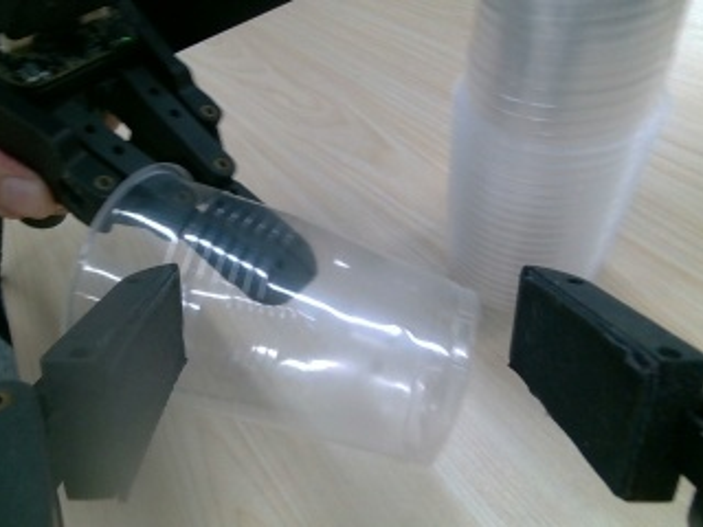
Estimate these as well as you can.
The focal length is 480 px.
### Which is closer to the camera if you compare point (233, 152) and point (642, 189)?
That's point (642, 189).

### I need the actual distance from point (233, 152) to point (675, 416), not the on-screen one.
roughly 318 mm

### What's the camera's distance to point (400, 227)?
274 mm or so.

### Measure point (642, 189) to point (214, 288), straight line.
About 245 mm, straight-line.

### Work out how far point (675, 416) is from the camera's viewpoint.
Maybe 72 mm.

